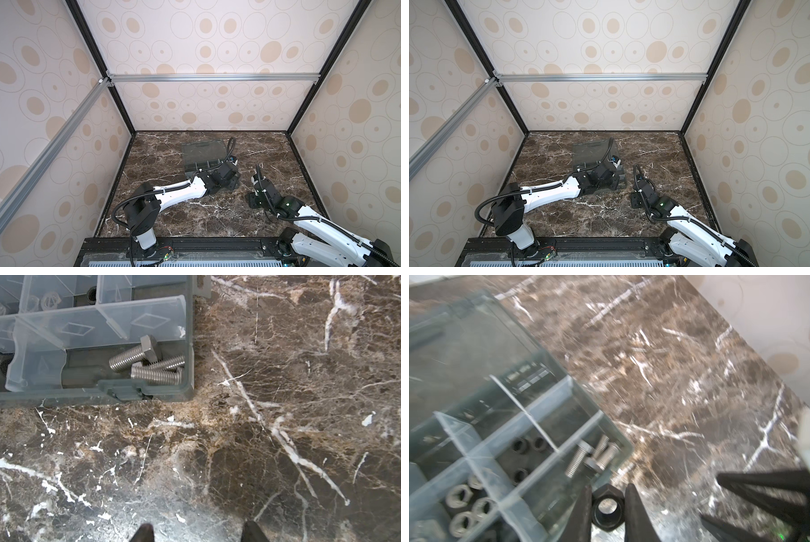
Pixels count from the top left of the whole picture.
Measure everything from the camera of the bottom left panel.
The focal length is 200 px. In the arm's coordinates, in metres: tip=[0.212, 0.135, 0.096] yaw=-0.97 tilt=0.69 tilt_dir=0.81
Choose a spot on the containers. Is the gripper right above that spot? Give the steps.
Containers: pixel (113, 318)
Going straight down, the gripper lands at: (213, 499)
Offset right in the picture ≈ -0.078 m
Offset up in the picture ≈ 0.146 m
Picture right, in the arm's axes = (cos(yaw), sin(yaw)) = (cos(-0.97), sin(-0.97)) = (0.565, -0.825)
Picture up, in the arm's axes = (-sin(yaw), cos(yaw)) = (0.825, 0.565)
Move = offset right × picture right + offset up × picture up = -0.078 × (0.565, -0.825) + 0.146 × (0.825, 0.565) = (0.076, 0.147) m
Goal = tip + move = (0.212, 0.135) + (0.076, 0.147) = (0.288, 0.282) m
Length of the move = √(0.076² + 0.147²) = 0.165 m
Lined up (within 0.02 m)? 0.165 ≥ 0.02, so no
